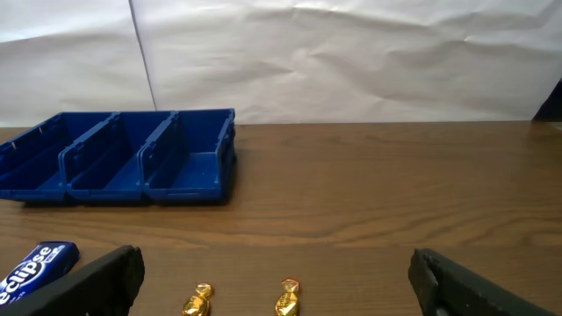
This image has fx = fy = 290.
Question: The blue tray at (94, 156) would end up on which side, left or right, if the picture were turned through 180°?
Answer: right

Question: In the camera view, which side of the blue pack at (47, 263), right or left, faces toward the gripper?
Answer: right

